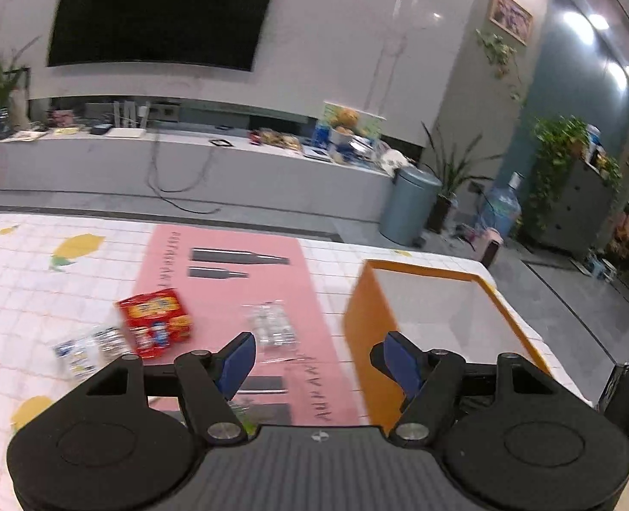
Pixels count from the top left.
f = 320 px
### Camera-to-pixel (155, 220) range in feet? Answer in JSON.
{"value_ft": 4.5}

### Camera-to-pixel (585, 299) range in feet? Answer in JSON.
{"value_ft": 6.2}

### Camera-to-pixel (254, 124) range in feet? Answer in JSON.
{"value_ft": 5.5}

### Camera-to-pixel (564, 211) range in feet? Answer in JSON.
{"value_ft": 7.1}

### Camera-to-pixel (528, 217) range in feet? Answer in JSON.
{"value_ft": 7.6}

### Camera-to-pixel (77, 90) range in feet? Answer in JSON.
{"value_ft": 4.1}

